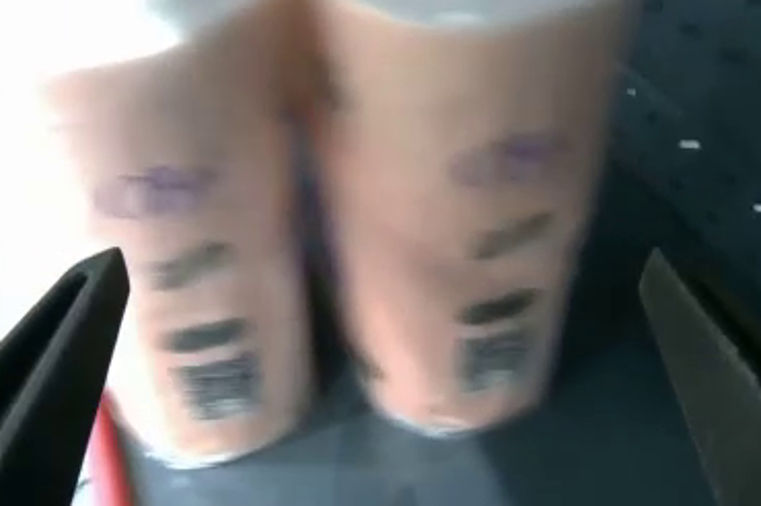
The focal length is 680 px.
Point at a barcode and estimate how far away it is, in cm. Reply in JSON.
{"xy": [219, 381], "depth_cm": 23.5}
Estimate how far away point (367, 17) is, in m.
0.150
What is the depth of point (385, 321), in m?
0.240
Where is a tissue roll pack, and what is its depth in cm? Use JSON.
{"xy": [476, 15], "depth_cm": 14.5}
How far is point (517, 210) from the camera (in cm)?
18.6
